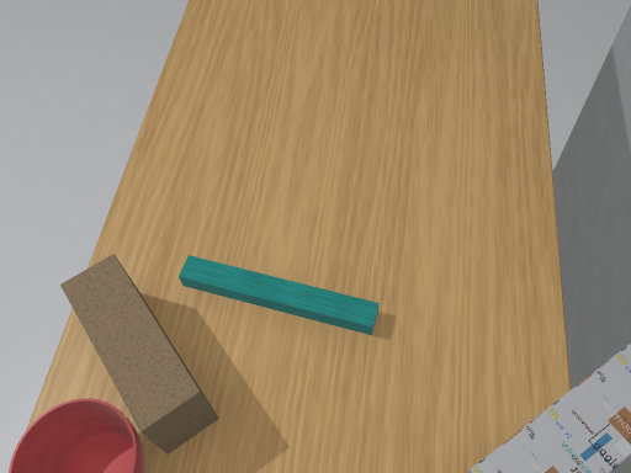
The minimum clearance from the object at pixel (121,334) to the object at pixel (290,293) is 1.7 inches.
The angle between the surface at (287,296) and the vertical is 90 degrees.
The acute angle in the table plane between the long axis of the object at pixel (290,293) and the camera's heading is 68 degrees.
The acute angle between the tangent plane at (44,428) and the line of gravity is 5 degrees.
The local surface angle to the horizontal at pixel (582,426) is 0 degrees.
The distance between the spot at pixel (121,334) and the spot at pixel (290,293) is 7.1 inches.
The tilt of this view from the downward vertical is 32 degrees.
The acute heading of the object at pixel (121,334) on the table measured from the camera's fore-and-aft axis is 31 degrees.
